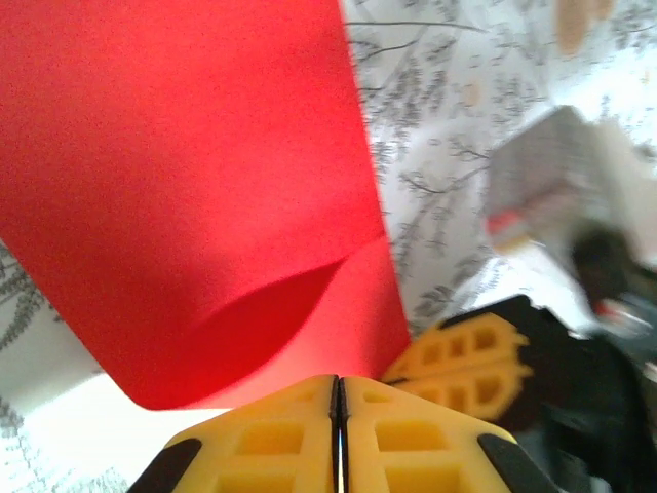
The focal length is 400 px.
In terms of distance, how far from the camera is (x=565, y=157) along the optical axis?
0.267 feet

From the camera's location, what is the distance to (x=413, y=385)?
152 mm

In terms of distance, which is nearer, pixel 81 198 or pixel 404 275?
pixel 81 198

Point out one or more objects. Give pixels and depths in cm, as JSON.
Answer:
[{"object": "paper", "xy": [185, 185], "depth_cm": 10.2}]

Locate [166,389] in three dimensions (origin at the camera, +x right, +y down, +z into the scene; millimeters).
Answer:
(-45, 38, 107)

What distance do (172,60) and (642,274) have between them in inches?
4.24

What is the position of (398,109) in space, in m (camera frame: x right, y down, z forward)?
(0.024, -0.049, 0.143)

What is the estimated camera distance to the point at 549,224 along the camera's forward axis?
73 millimetres

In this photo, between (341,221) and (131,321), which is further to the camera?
(341,221)

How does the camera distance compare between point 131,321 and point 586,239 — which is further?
point 131,321

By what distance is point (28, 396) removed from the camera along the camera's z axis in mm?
90

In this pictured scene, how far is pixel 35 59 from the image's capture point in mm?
78

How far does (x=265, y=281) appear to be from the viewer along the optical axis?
121mm

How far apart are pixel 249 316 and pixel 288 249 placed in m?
0.024

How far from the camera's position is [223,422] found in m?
0.069

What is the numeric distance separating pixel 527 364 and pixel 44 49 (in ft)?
0.487

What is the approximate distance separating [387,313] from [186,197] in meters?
0.093

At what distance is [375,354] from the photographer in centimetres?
16.2
